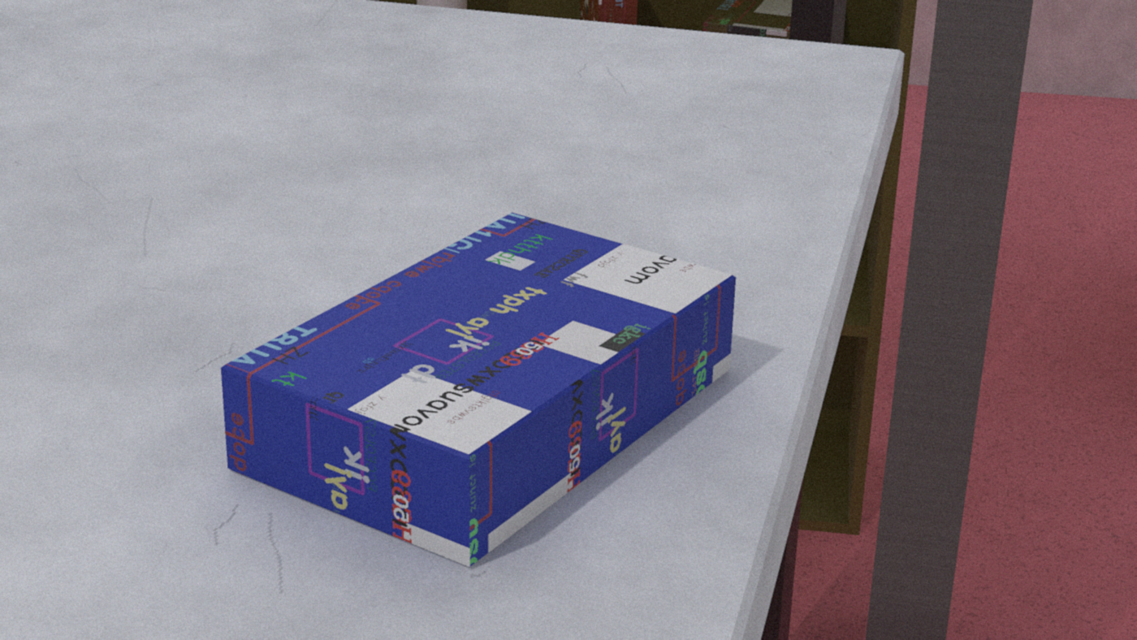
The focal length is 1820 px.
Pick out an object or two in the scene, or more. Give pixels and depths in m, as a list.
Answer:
- box (477, 382): 0.413 m

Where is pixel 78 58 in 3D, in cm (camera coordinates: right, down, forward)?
(-19.1, -10.2, 70.8)

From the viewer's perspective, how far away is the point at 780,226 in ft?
1.877

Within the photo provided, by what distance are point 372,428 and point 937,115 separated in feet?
3.115

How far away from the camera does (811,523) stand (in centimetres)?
205.5

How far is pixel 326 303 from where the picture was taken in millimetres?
514

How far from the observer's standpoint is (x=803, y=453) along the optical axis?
0.480 m

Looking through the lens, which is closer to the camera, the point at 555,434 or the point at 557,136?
the point at 555,434

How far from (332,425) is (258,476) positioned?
0.104 ft

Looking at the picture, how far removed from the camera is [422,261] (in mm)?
473

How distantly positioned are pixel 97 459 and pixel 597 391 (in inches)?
4.76

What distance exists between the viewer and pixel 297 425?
16.16 inches

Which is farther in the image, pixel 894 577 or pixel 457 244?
pixel 894 577

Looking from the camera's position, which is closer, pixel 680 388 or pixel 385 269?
pixel 680 388

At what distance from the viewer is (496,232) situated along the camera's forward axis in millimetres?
490

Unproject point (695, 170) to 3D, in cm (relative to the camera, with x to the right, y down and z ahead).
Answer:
(4.3, -5.1, 61.4)

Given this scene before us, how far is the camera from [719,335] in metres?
0.470

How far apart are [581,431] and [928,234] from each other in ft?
3.079
